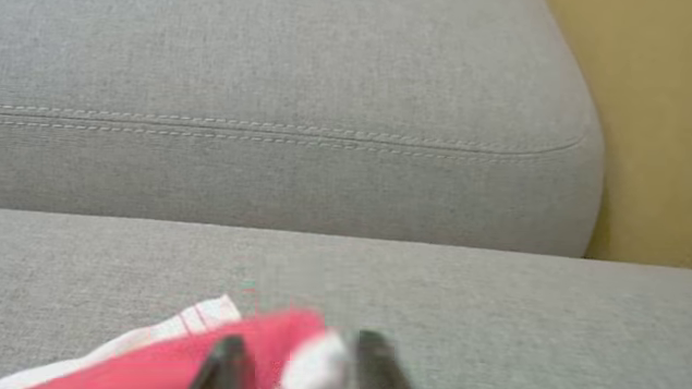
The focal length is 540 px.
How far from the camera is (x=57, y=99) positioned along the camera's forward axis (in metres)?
0.303

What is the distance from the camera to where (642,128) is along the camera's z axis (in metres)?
0.391

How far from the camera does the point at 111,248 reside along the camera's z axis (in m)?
0.190

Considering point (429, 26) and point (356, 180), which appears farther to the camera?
point (429, 26)

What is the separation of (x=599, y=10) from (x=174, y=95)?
334 mm

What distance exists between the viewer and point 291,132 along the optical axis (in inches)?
12.58

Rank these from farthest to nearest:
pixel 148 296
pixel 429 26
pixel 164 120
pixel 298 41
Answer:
pixel 429 26 → pixel 298 41 → pixel 164 120 → pixel 148 296

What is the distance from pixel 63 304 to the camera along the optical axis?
160 mm

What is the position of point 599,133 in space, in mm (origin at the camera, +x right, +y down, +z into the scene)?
(168, -38, 393)

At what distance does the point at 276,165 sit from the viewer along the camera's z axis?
320mm

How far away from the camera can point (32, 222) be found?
19.8 centimetres

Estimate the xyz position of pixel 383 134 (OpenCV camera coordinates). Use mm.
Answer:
(21, -33, 329)

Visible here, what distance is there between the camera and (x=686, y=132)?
360mm

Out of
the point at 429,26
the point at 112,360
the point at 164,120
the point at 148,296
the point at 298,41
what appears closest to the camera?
the point at 112,360

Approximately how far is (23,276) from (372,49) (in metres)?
0.250

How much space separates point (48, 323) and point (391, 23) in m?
0.294

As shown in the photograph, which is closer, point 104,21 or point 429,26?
point 104,21

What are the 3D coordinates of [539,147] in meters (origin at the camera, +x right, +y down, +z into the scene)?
(0.118, -0.027, 0.357)

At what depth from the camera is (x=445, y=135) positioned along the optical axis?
1.106 feet

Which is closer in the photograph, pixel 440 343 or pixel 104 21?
pixel 440 343

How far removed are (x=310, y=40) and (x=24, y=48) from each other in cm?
16.6

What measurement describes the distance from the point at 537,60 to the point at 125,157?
27.6 cm

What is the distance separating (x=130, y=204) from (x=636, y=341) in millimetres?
264
